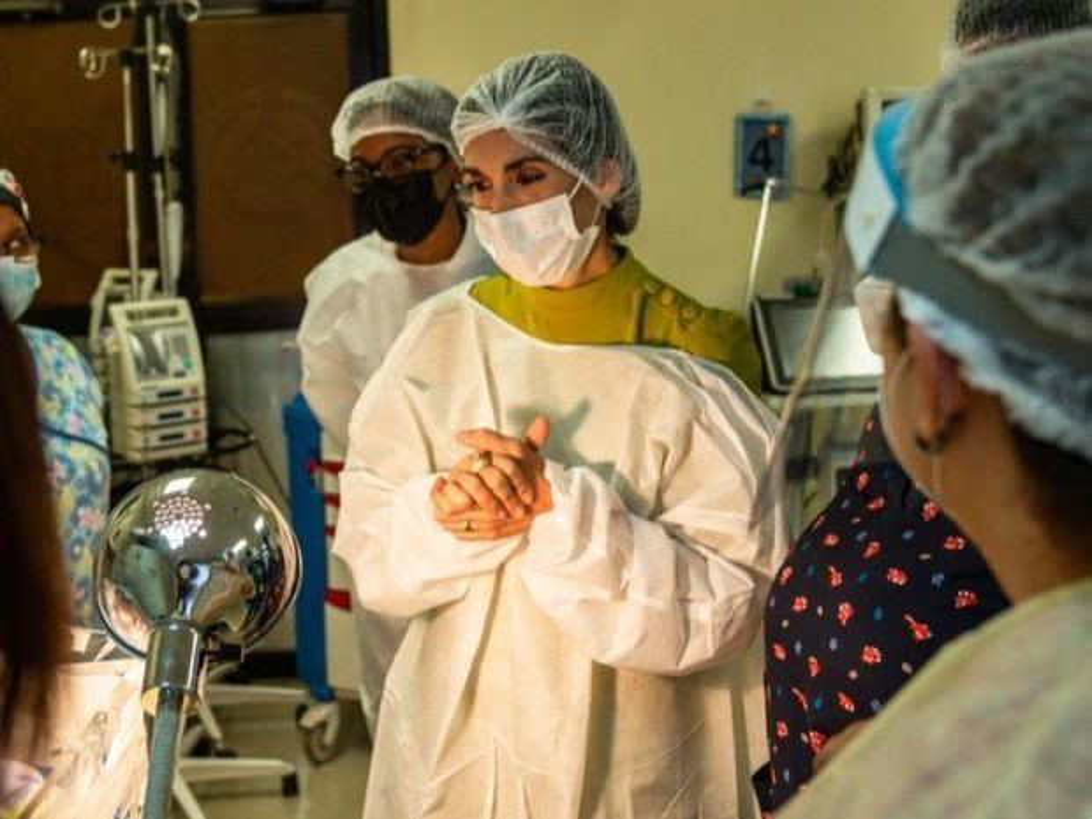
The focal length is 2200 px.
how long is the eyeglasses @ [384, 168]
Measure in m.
about 0.16 m

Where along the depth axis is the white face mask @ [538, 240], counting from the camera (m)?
about 2.49 m

